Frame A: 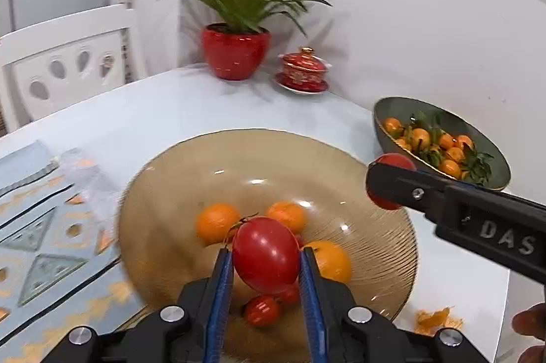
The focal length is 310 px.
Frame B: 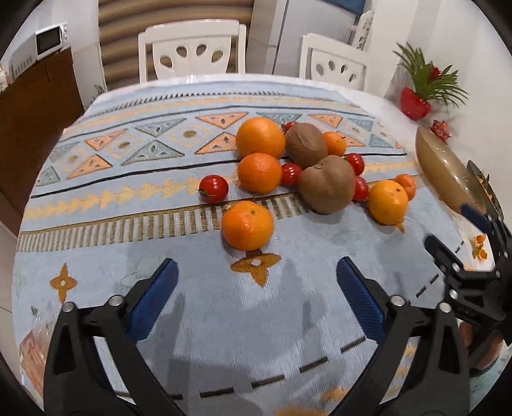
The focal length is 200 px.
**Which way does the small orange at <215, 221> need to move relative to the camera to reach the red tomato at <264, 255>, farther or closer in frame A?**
closer

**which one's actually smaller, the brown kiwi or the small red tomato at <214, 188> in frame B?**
the small red tomato

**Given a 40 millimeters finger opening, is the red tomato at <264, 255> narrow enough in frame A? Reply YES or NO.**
YES

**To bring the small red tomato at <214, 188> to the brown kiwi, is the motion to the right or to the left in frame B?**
right

